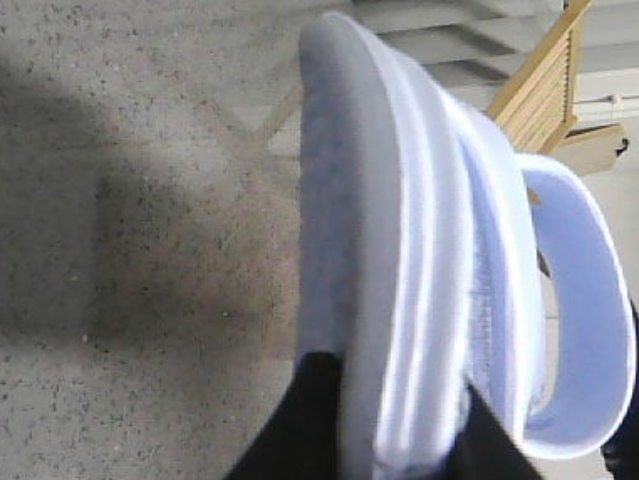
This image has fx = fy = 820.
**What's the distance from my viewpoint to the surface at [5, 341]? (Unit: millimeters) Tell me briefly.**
Maybe 324 millimeters.

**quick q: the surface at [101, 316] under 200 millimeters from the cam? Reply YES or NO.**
NO

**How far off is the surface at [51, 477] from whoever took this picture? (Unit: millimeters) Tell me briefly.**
The camera is 350 millimeters from the surface at [51, 477].

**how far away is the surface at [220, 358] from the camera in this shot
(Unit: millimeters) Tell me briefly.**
531 millimeters, roughly.

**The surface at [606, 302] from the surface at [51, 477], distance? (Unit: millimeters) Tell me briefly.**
Approximately 237 millimeters.

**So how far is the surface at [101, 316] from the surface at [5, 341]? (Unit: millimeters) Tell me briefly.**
approx 71 millimeters

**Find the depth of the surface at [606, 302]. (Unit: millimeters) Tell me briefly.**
224 millimeters.

